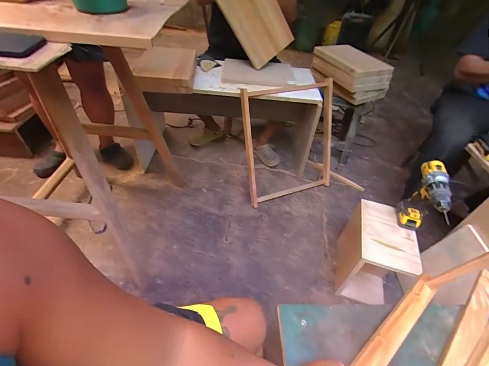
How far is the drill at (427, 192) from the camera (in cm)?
85.6
